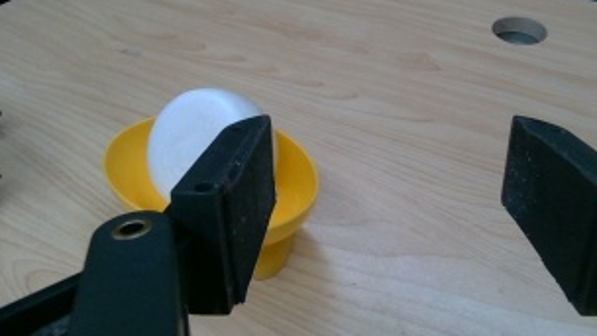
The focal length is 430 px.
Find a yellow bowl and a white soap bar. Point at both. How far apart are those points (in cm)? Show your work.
Yellow bowl: pixel (124, 156), depth ≈ 24.1 cm
White soap bar: pixel (207, 109), depth ≈ 21.2 cm
Offset in the image plane ≈ 6.2 cm
Depth offset = 24.1 - 21.2 = 2.9 cm
Straight-line distance = √(offset in the image plane² + depth offset²) = √(6.2² + 2.9²) = 6.8 cm
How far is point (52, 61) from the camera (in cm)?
40.4
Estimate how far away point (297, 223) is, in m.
0.207
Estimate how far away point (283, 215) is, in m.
0.218
